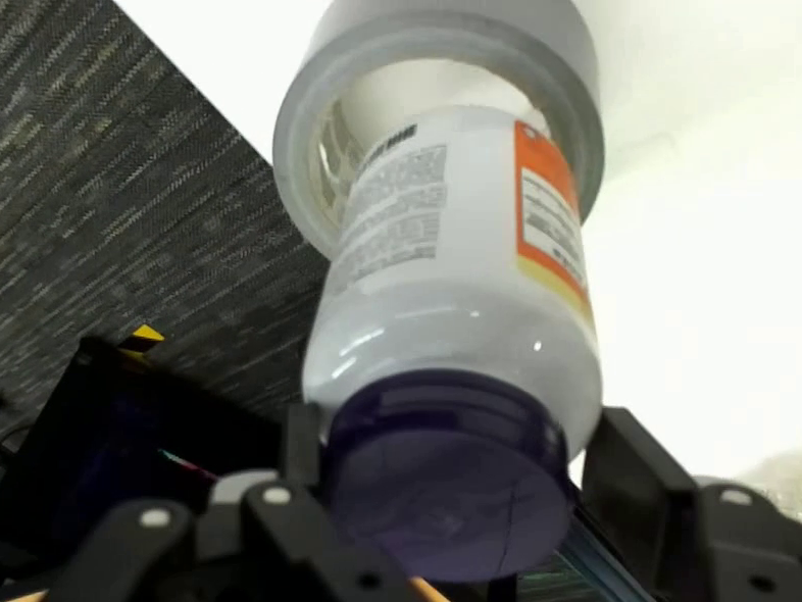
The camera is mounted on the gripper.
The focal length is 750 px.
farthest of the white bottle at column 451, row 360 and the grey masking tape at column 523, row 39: grey masking tape
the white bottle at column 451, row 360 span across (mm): 59
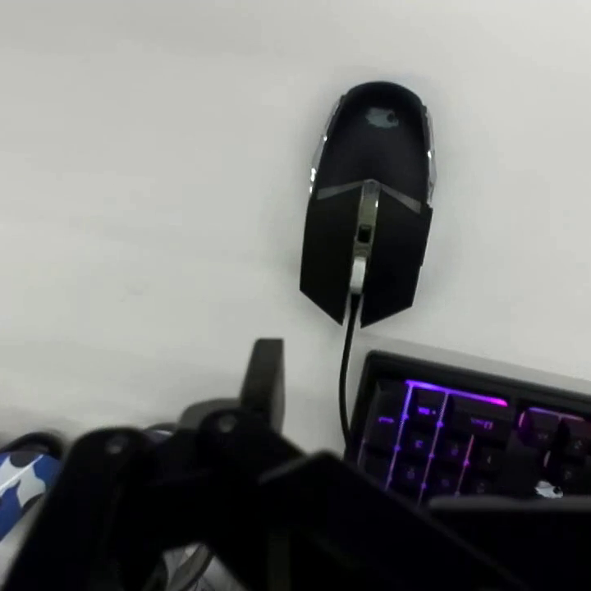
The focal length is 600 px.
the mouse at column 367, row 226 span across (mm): 60
